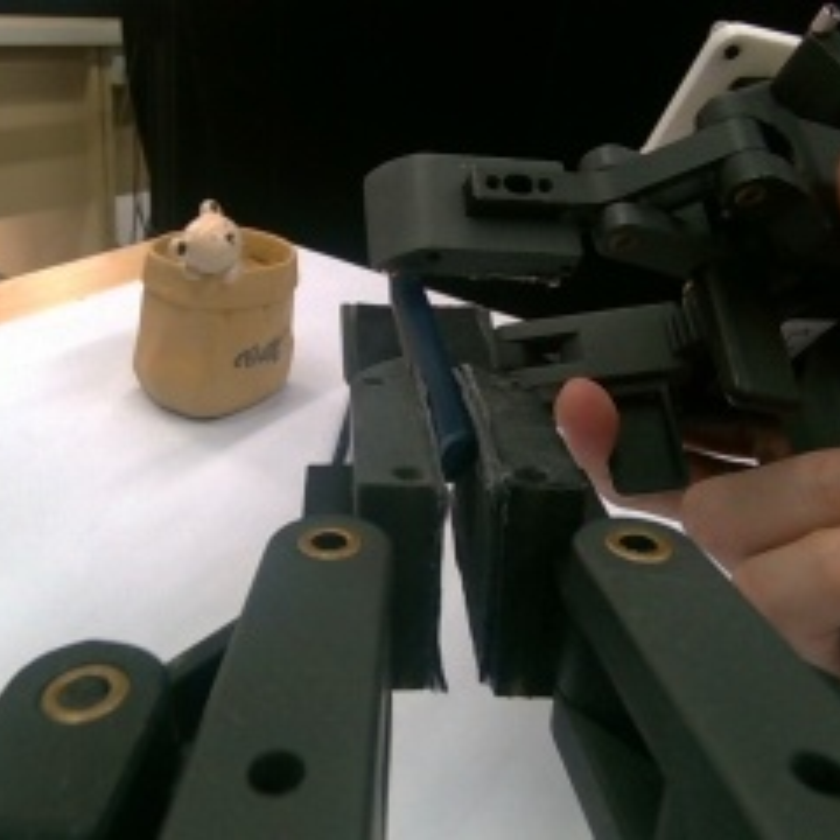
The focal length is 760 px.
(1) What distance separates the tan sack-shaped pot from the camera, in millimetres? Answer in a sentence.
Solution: That's 364 mm.
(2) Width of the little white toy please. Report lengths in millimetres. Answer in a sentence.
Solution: I'd say 29 mm.
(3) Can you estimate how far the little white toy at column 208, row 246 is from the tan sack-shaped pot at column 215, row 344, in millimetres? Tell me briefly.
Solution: Around 50 mm.
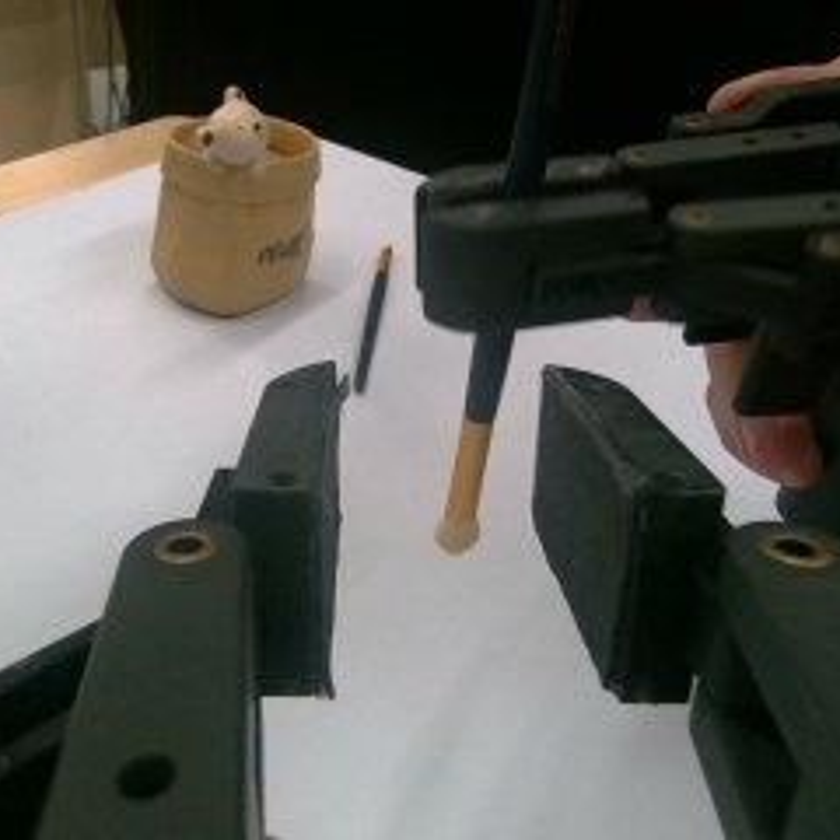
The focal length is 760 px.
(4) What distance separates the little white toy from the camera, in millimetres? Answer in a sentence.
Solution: That's 321 mm.
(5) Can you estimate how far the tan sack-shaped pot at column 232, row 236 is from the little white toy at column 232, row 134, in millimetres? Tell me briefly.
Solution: Around 49 mm.
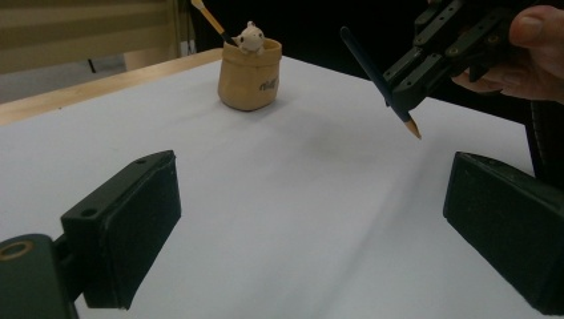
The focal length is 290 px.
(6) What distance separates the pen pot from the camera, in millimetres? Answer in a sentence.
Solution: That's 349 mm.
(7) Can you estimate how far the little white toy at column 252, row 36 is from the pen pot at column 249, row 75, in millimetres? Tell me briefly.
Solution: Around 46 mm.
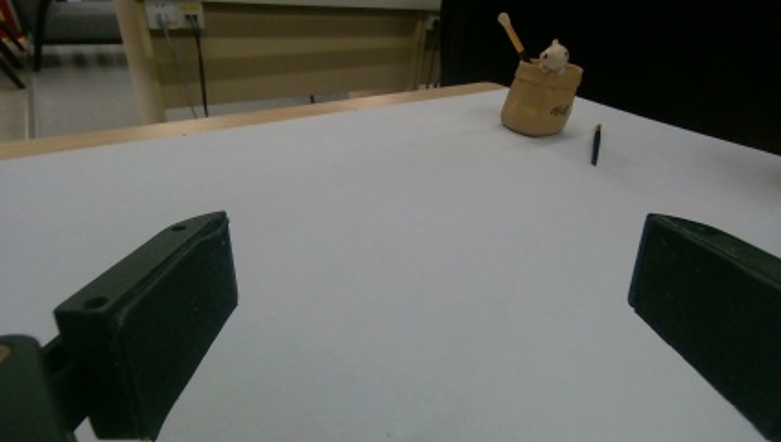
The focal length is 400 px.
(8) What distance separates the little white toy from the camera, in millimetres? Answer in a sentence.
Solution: That's 425 mm.
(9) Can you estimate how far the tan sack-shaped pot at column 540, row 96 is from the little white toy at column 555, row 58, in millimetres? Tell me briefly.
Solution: Around 43 mm.
